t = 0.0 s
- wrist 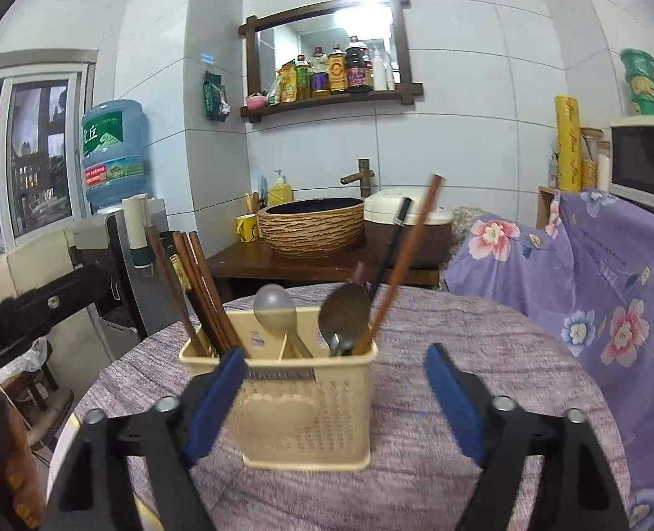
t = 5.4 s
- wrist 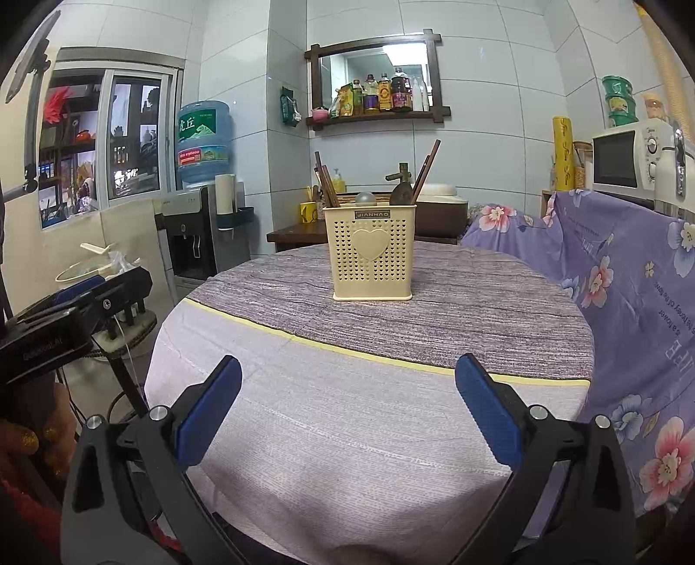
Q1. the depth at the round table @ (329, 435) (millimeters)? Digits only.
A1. 197

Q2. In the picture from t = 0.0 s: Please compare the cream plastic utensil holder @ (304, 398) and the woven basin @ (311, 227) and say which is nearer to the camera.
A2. cream plastic utensil holder

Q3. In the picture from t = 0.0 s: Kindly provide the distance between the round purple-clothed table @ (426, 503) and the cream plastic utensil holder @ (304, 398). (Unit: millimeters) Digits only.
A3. 158

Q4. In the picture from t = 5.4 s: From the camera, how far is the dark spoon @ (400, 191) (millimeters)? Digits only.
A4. 409

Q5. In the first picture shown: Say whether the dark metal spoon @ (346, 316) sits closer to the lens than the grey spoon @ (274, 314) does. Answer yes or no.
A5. yes

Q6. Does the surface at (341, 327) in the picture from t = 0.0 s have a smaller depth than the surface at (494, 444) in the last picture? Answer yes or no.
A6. no

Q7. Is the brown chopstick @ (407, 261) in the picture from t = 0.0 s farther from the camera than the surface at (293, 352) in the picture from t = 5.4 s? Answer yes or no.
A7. no

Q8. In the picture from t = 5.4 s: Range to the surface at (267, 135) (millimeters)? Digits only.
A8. 1040

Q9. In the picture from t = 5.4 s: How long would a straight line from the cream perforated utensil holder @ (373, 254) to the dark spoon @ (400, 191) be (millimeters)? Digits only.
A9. 113

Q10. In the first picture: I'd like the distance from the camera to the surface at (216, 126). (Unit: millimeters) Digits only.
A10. 962

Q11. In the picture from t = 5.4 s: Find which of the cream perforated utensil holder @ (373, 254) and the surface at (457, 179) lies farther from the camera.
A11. surface at (457, 179)

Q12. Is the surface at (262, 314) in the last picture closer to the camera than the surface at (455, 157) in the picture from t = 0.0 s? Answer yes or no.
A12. yes

